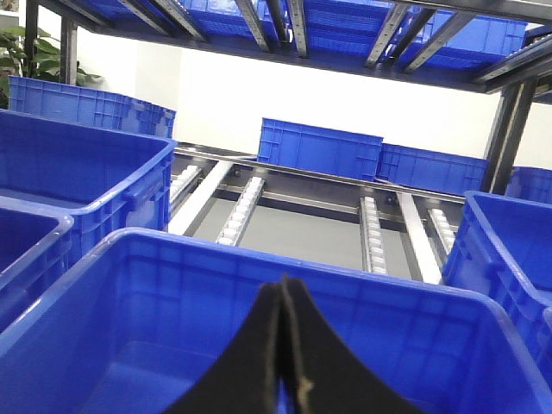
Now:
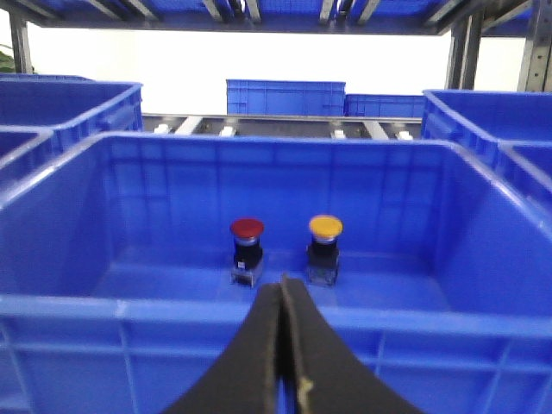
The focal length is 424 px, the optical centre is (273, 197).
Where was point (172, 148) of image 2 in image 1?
[192, 254]
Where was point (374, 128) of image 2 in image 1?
[407, 203]
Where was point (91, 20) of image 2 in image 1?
[140, 32]
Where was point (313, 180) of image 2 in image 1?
[335, 310]
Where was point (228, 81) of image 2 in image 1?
[264, 119]
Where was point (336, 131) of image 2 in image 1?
[367, 198]
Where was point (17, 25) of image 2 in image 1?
[68, 29]
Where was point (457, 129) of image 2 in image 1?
[498, 261]
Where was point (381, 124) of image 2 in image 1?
[415, 197]
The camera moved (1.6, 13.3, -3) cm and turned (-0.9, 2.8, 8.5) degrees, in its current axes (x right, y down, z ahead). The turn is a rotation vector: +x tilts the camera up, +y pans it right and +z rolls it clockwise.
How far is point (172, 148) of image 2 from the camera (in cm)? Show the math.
In image 1: (192, 254)
Lens distortion: small
With the camera's turn undone = (192, 254) rotated by (0.9, -2.8, -8.5) degrees = (180, 261)
Disparity in y = 261 − 148 = 113 px
Pixels from centre = 261 − 197 = 64 px
Depth = (focal length × move down − pixels from centre × move ahead) / disparity = (424 × 13.3 − 64 × (-3)) / 113 = (5639.2 − (-192)) / 113 = 5831.2 / 113 = 51.6 cm
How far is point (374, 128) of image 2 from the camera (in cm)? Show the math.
In image 1: (407, 203)
Lens distortion: small
With the camera's turn undone = (407, 203) rotated by (0.9, -2.8, -8.5) degrees = (384, 178)
Disparity in y = 178 − 128 = 50 px
Pixels from centre = 178 − 197 = -19 px
Depth = (focal length × move down − pixels from centre × move ahead) / disparity = (424 × 13.3 − (-19) × (-3)) / 50 = (5639.2 − 57) / 50 = 5582.2 / 50 = 111.6 cm
